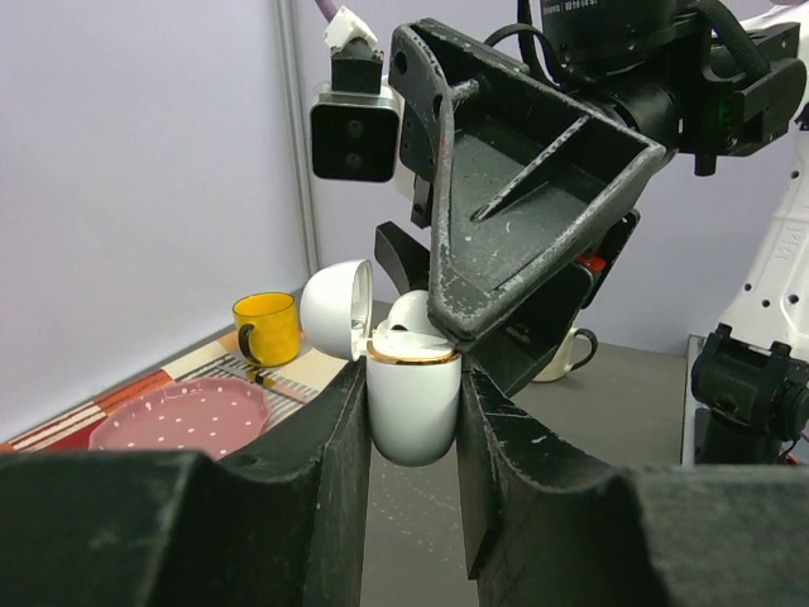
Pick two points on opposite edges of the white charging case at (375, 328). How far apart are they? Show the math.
Physical span ≈ 5.1 cm
Edge pixels: (335, 264), (449, 446)
Span in pixels = sqrt((449 - 335)^2 + (446 - 264)^2) = 215 px
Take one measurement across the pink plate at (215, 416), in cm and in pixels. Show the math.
Physical span ≈ 18.9 cm
Edge pixels: (108, 419), (267, 419)
Span in pixels = 267 - 108 = 159 px
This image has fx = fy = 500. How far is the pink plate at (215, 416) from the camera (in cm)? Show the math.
Distance = focal length * physical span / span in pixels = 500 * 18.9 / 159 = 59.4 cm
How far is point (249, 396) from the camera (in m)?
0.625
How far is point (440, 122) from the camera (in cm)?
15.3
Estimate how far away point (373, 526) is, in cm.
45.1
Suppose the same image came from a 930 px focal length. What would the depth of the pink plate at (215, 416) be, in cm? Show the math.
Distance = focal length * physical span / span in pixels = 930 * 18.9 / 159 = 110.5 cm
